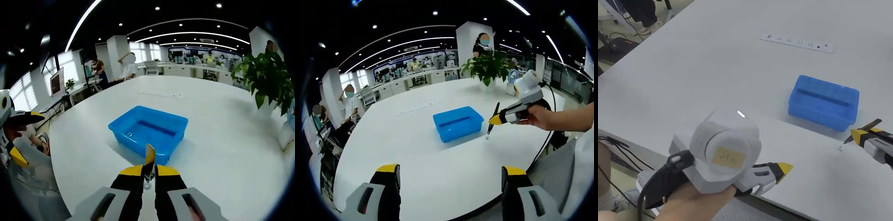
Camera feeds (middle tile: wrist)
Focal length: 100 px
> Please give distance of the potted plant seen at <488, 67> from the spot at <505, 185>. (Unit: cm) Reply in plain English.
65.3cm or so.
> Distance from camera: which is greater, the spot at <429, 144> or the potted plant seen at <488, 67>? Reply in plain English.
The potted plant seen at <488, 67> is farther.
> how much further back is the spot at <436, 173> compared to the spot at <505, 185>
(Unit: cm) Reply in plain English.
The spot at <436, 173> is 17.0cm farther back.
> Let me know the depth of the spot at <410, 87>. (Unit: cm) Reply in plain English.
About 371.4cm from the camera.
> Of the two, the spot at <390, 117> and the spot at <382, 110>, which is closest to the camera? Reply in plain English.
The closer one is the spot at <390, 117>.
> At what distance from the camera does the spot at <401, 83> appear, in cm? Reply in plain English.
Somewhere near 209.3cm.
